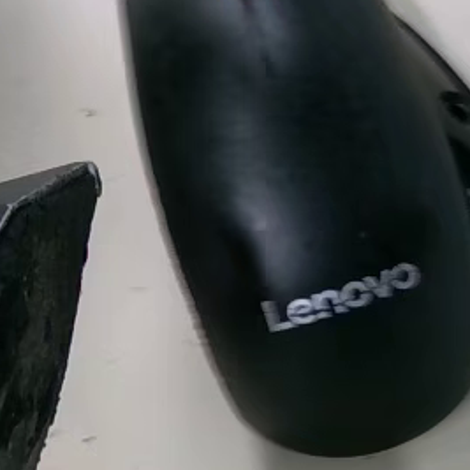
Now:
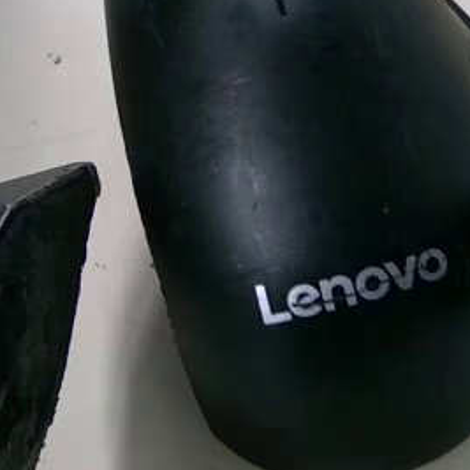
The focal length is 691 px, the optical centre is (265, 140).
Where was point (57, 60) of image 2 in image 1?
[89, 114]
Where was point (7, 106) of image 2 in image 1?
[49, 158]
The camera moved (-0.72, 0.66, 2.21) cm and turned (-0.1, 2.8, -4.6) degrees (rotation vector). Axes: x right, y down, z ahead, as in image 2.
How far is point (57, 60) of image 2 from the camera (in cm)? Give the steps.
In image 1: (89, 114)
Lens distortion: small
With the camera's turn undone = (89, 114) rotated by (0.1, -2.8, 4.6) degrees = (55, 97)
Shift in y = 97 - 60 = 37 px
Pixels from centre = 97 - 140 = -43 px
Depth = (focal length · move down - pixels from centre · move ahead) / shift = (691 · 0.66 - (-43) · 2.21) / 37 = (456.06 - (-95.03)) / 37 = 551.09 / 37 = 14.9 cm
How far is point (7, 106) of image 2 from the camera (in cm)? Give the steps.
In image 1: (49, 158)
Lens distortion: small
With the camera's turn undone = (49, 158) rotated by (0.1, -2.8, 4.6) degrees = (11, 138)
Shift in y = 138 - 106 = 32 px
Pixels from centre = 138 - 140 = -2 px
Depth = (focal length · move down - pixels from centre · move ahead) / shift = (691 · 0.66 - (-2) · 2.21) / 32 = (456.06 - (-4.42)) / 32 = 460.48 / 32 = 14.4 cm
